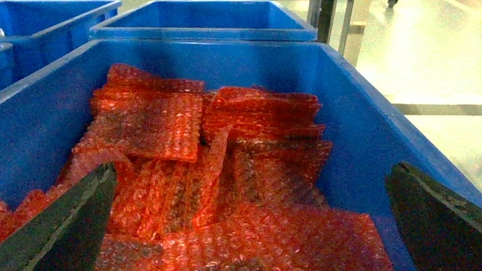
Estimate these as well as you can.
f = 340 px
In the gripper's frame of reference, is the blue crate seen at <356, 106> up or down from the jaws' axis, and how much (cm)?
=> The gripper's vertical error to the blue crate seen at <356, 106>, expressed in its own frame, is 11 cm down.
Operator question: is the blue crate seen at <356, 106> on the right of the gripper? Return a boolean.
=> True
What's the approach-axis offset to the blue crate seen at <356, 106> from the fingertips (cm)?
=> Measured along the approach axis, the fingertips are short of the blue crate seen at <356, 106> by 21 cm.
